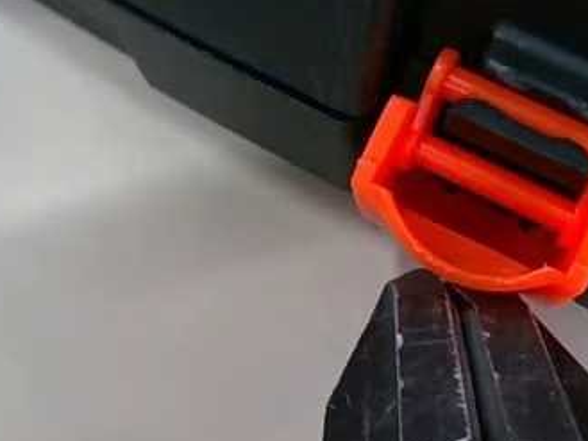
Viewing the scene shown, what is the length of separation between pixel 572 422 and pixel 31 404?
3.24 inches

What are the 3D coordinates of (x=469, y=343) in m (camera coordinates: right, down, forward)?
(0.019, 0.014, 0.076)

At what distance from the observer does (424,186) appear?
0.084m

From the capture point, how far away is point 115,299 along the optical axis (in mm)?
116

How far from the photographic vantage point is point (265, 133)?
4.55 inches

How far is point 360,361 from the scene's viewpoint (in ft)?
0.241

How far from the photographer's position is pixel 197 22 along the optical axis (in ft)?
0.302

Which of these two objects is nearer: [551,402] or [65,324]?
[551,402]

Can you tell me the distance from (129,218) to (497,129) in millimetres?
69

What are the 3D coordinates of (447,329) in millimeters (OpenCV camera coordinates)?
(17, 12, 75)

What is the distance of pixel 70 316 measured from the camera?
11.5cm

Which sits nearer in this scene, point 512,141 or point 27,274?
point 512,141

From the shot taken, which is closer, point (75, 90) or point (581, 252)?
point (581, 252)

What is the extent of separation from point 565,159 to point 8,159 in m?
0.093

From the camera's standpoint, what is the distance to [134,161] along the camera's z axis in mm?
124

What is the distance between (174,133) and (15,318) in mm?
40

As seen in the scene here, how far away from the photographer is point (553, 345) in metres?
0.073

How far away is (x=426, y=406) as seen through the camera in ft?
0.208

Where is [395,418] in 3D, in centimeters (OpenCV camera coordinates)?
(0.9, 1.8, 6.2)
